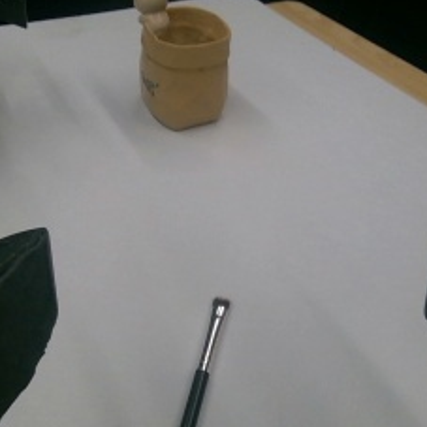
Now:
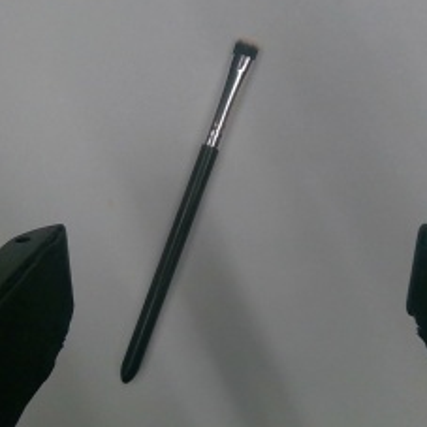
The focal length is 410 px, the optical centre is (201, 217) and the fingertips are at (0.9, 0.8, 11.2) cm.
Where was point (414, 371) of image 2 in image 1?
out of view
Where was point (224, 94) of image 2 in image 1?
[209, 333]
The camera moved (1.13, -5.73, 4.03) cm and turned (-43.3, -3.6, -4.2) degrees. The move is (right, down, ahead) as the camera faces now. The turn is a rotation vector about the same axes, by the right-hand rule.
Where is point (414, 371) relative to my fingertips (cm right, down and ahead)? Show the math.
In image 1: out of view, so can't triangulate
Depth by eye ≈ 17.3 cm
Right of the camera ≈ 9.1 cm
Down from the camera ≈ 6.6 cm
From the fingertips = (right, down, depth) - fingertips = (9.1, 6.6, 17.3) - (0.9, 0.8, 11.2) = (8.2, 5.8, 6.1) cm
Between the fingers? no
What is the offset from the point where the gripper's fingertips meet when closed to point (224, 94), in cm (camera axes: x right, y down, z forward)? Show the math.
In image 1: (209, 333)
Lens distortion: small
With the camera's turn undone = (209, 333) rotated by (43.3, 3.6, 4.2) degrees = (241, 5)
Shift in y = 5 - 94 = -89 px
Pixels from centre = 5 - 217 = -212 px
Depth = (focal length × move down - pixels from centre × move ahead) / shift = (410 × (-5.73) - (-212) × 4.03) / (-89) = (-2349.3 - (-854.36)) / (-89) = -1494.94 / (-89) = 16.8 cm
Right of the camera = (x - centre x) × depth / focal length = (224 - 201) × 16.8 / 410 = 0.9 cm
Down from the camera = (y - centre y) × depth / focal length = (94 - 217) × 16.8 / 410 = -5.0 cm
From the fingertips = (right, down, depth) - fingertips = (0.9, -5.0, 16.8) - (0.9, 0.8, 11.2) = (0.0, -5.8, 5.6) cm
Between the fingers? no
